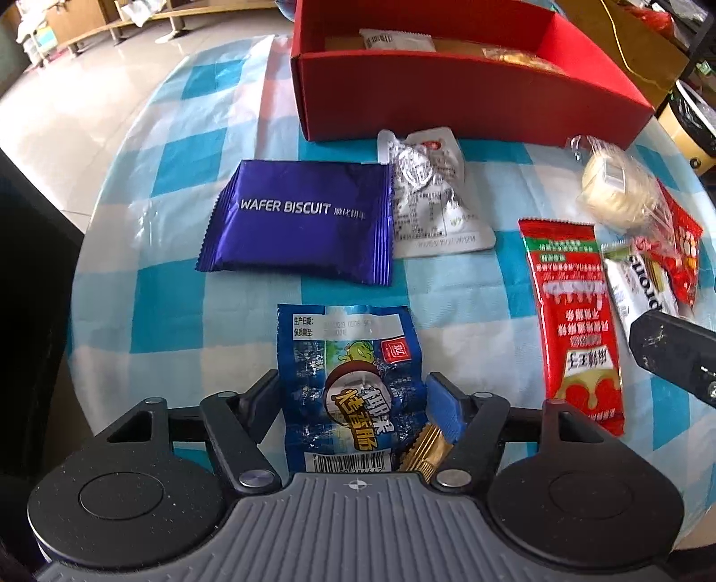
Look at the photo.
- the purple wafer biscuit packet near (300, 219) ↔ the silver pouch near (430, 201) distance: 7 centimeters
- the spot at (482, 314) z-depth: 17 centimeters
- the purple wafer biscuit packet near (300, 219) camera range: 18 centimeters
- distance camera to the silver pouch near (430, 201): 18 centimeters
- deeper object, the blue sausage packet near (345, 380) vs the spot at (168, 178): the spot at (168, 178)
- estimated depth of the spot at (379, 100): 18 centimeters
- nearer to lens (the spot at (125, 366) / the spot at (488, 195)): the spot at (125, 366)
- the spot at (402, 372) depth estimate: 15 centimeters
